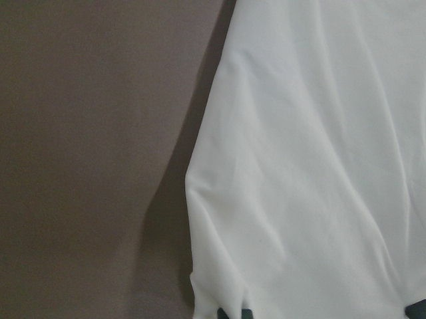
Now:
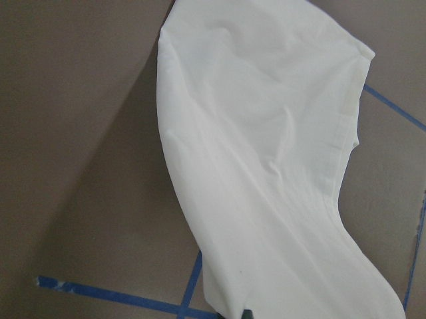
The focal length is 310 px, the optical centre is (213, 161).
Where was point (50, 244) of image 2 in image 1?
out of view
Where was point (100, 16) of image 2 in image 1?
out of view
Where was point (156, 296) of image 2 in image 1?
out of view
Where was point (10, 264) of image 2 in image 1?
out of view
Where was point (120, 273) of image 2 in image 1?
out of view
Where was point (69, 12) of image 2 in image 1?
out of view
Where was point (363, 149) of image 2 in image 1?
out of view
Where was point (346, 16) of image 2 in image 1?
out of view
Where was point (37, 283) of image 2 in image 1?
out of view
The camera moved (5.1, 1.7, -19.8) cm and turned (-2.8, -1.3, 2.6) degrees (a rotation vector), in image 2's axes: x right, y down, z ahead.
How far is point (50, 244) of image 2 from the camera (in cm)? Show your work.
In image 1: out of view, so can't triangulate
Depth by eye ~ 32.6 cm
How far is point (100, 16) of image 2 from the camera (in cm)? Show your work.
In image 1: out of view, so can't triangulate
Depth by eye ~ 35.7 cm
